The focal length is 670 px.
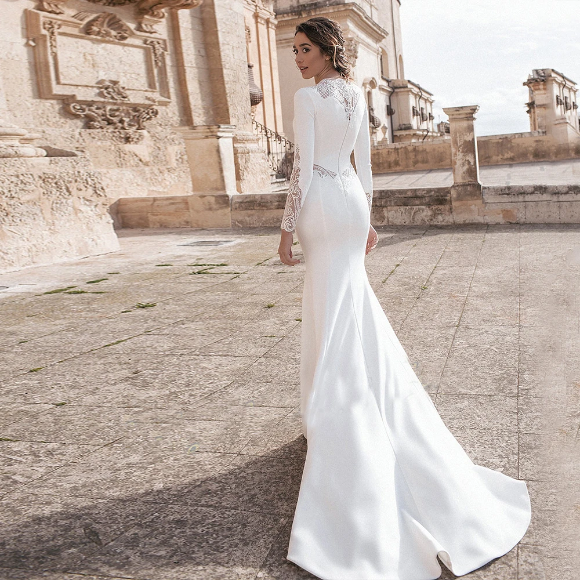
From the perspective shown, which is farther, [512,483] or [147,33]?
[147,33]

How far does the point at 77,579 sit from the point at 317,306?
120 centimetres

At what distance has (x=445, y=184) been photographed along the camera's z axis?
1454 centimetres

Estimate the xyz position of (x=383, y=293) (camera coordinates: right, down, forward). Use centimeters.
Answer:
(83, 3, 593)

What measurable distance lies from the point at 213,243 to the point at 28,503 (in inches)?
299

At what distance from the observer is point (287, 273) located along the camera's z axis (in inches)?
282

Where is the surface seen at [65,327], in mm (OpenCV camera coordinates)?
(-1802, 305, 5348)

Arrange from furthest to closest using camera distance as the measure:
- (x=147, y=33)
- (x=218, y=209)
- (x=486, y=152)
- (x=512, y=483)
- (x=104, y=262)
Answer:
(x=486, y=152), (x=147, y=33), (x=218, y=209), (x=104, y=262), (x=512, y=483)

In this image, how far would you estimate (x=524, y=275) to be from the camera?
6164 mm

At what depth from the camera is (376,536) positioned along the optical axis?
2.01m

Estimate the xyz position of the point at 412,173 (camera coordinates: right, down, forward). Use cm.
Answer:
(355, -338, 1939)

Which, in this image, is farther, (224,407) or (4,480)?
(224,407)

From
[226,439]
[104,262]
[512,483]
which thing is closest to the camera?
[512,483]

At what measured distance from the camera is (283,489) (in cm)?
251

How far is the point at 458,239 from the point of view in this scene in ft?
28.2

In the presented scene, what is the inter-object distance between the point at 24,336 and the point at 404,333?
113 inches

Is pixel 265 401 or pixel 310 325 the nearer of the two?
pixel 310 325

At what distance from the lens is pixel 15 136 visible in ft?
28.9

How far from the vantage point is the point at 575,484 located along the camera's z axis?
244cm

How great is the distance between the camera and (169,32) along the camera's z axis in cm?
1466

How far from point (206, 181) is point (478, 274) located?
6.64 m

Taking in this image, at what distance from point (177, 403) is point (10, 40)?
10276mm

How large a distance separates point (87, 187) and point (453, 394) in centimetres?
730
